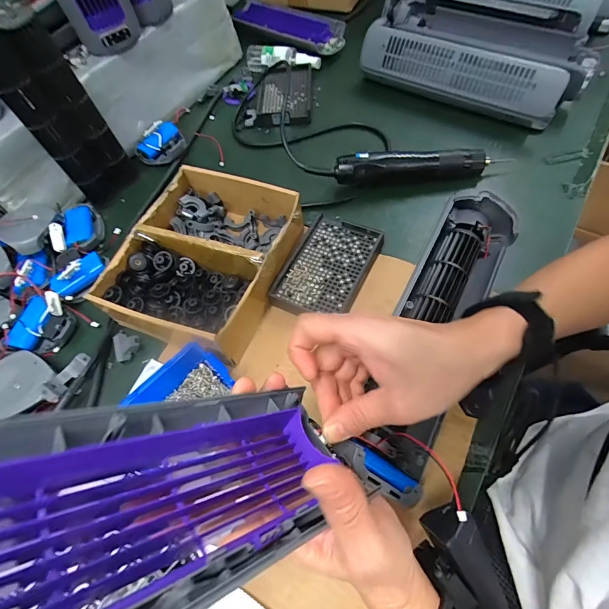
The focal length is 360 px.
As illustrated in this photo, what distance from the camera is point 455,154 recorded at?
47.0 cm

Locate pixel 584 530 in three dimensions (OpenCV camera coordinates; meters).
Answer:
(0.181, 0.147, 0.231)

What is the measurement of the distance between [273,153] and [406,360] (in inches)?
17.01

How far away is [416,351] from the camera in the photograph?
0.218 m

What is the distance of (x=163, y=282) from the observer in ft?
1.382

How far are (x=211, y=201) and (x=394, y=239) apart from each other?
24.6 centimetres

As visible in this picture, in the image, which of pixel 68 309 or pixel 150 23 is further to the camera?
pixel 150 23

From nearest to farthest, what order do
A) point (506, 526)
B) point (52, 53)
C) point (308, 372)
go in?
point (308, 372) → point (506, 526) → point (52, 53)

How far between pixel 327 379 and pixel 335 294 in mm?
170

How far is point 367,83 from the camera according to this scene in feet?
2.021

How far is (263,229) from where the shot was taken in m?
0.483

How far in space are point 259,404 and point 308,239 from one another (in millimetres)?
271

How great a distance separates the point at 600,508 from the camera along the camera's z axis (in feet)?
0.735

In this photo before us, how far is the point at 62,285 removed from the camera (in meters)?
0.450

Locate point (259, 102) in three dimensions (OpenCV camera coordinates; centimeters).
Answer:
(-7.8, -35.0, 61.8)

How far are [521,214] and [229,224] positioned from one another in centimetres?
39.4

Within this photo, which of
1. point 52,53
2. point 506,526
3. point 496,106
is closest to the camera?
point 506,526

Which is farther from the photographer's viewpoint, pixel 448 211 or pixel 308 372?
pixel 448 211

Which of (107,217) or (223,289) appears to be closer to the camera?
(223,289)

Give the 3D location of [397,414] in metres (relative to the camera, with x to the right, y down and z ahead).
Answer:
(0.057, 0.067, 0.218)

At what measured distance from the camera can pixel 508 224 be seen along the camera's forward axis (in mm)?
394

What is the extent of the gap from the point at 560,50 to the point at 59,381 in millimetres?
792

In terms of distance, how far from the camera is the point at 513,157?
0.487 meters
